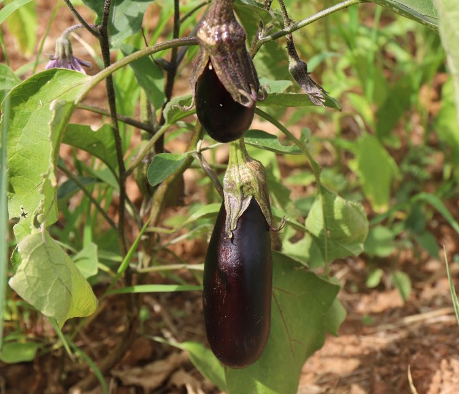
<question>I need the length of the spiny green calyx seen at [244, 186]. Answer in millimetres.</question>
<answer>81 mm, roughly.</answer>
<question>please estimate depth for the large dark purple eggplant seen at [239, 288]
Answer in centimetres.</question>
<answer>Somewhere near 80.2 cm.</answer>
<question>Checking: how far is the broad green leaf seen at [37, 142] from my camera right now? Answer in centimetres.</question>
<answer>78.1 cm.</answer>
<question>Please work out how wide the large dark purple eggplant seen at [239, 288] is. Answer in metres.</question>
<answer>Probably around 0.057 m.</answer>
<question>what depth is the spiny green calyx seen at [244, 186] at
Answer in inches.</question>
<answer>It's about 30.5 in away.</answer>
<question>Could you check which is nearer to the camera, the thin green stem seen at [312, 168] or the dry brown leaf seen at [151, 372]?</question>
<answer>Looks like the thin green stem.</answer>
